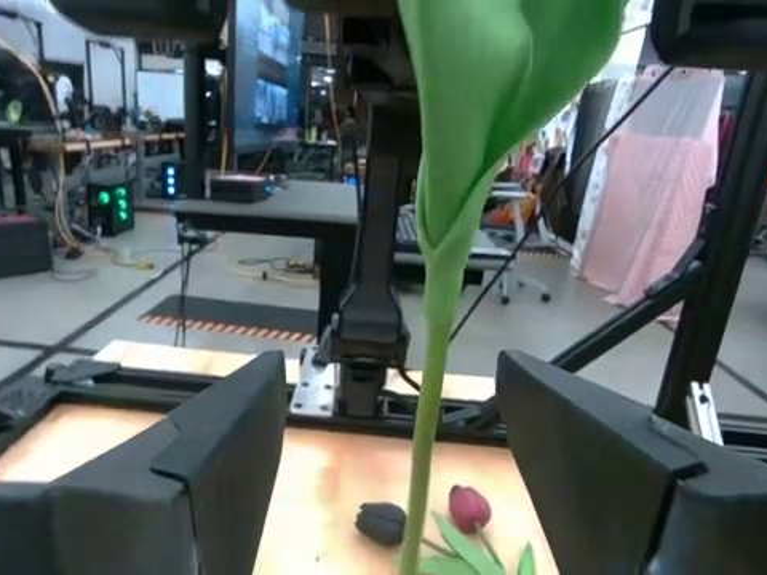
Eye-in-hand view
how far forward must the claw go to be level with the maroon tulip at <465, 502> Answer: 0.285 meters.
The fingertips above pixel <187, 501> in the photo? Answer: Yes.
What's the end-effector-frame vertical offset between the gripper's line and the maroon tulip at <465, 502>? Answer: 0.289 meters down.
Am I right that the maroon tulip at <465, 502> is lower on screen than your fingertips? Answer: Yes.
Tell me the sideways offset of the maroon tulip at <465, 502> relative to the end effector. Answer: 0.100 meters to the right.
